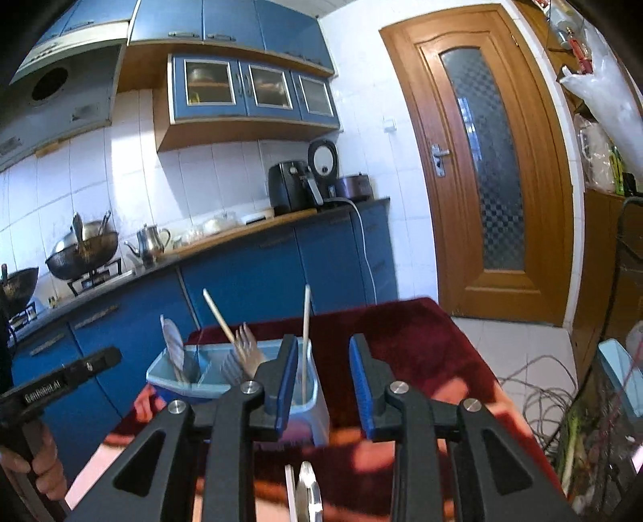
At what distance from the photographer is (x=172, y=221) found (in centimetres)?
100.6

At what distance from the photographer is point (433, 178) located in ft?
3.860

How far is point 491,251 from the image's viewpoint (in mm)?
1115

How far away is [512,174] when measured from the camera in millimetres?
890

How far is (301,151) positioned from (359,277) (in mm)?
992

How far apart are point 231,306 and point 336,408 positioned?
567 mm

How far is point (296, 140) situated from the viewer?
1.517 m

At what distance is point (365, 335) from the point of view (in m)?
0.419

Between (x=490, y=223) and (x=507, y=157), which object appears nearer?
(x=507, y=157)

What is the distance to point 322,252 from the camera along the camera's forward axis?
1053 mm

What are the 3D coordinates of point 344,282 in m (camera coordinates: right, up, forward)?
(0.106, -0.016, 1.183)

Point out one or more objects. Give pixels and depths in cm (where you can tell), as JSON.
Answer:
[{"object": "metal utensil", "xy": [308, 494]}, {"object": "utensil box", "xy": [169, 372], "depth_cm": 24.6}]

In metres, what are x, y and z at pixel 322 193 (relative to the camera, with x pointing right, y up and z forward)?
(-0.002, 0.462, 1.285)

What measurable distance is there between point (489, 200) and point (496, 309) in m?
0.626

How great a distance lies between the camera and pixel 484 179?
1.003 meters

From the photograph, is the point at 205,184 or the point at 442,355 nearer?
the point at 442,355

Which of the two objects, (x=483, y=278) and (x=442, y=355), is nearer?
(x=442, y=355)

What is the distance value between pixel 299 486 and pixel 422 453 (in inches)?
7.92
